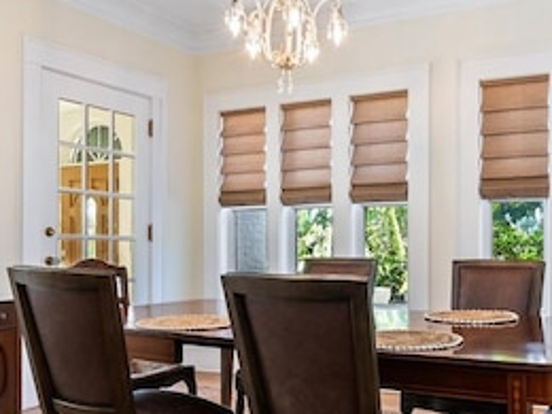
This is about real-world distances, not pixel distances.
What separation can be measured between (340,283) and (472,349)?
57cm

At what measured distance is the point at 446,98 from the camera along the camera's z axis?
447 cm

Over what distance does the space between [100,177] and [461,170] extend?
246 centimetres

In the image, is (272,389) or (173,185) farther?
(173,185)

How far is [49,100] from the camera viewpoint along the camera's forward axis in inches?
181

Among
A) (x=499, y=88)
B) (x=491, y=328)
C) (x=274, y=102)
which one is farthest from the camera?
(x=274, y=102)

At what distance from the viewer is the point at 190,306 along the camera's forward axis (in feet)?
10.5

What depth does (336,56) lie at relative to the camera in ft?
16.3

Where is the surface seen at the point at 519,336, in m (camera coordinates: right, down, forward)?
(0.81, 0.43, 2.14)

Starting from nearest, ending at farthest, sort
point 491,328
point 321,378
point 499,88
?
1. point 321,378
2. point 491,328
3. point 499,88

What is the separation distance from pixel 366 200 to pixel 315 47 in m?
1.87

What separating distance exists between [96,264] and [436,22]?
2688 mm

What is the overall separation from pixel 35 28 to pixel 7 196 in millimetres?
1054

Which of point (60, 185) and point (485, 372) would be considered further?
point (60, 185)

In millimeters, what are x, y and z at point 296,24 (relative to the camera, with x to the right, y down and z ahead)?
(100, -753, 2940)

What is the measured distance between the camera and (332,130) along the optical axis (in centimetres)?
494

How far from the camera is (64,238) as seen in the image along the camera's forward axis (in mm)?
4638

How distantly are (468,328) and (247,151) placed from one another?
130 inches

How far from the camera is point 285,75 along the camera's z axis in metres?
3.08

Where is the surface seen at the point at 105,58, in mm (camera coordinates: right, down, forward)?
(-1125, -989, 4959)

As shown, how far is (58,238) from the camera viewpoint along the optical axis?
15.1ft

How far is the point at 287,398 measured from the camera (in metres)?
1.79
